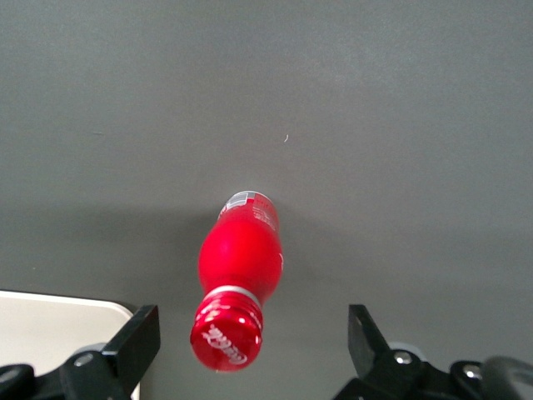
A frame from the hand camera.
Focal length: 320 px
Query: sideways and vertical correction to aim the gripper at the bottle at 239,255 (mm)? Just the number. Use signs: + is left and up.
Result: (6, 24)
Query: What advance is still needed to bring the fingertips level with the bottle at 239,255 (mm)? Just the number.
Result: 12
